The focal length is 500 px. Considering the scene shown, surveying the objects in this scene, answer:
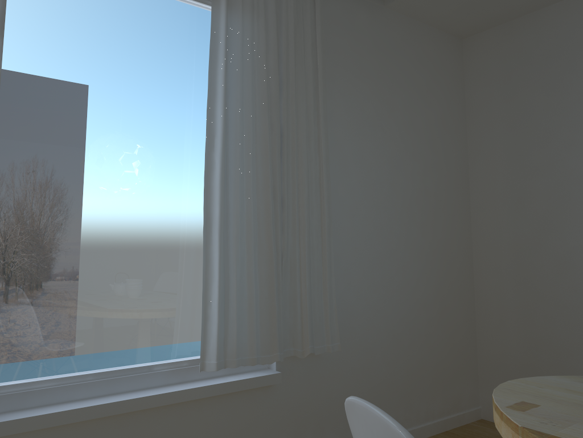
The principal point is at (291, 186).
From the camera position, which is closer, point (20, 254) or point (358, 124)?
point (20, 254)

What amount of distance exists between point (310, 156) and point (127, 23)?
110cm

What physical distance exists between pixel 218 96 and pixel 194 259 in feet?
2.57

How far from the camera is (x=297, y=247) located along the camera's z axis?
254 cm

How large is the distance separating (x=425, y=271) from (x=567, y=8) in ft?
6.17

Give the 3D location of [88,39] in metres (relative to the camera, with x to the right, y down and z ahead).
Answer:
(-0.89, -0.65, 2.20)

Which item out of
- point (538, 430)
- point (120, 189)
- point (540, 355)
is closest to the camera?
point (538, 430)

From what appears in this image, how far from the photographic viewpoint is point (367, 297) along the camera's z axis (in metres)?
2.92

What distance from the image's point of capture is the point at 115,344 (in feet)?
7.01

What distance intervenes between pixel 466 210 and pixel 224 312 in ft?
6.80

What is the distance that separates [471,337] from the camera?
11.4 ft

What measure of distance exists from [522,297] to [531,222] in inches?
19.4

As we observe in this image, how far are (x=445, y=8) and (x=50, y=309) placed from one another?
2.88 metres

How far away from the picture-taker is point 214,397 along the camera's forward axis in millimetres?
2281

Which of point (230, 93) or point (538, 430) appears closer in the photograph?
point (538, 430)

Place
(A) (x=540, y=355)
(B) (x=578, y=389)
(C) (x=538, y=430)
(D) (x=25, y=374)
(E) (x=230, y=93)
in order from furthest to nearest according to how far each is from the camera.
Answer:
1. (A) (x=540, y=355)
2. (E) (x=230, y=93)
3. (D) (x=25, y=374)
4. (B) (x=578, y=389)
5. (C) (x=538, y=430)

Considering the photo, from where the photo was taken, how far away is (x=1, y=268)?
6.28 ft

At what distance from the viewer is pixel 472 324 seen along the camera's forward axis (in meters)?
3.49

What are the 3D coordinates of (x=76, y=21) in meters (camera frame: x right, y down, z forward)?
(-0.93, -0.72, 2.18)

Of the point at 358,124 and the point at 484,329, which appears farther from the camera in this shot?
the point at 484,329

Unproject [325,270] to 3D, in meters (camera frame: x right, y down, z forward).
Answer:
(0.18, 0.44, 2.65)

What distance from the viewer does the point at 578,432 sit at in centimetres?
112

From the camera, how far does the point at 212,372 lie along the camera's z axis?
2351 millimetres
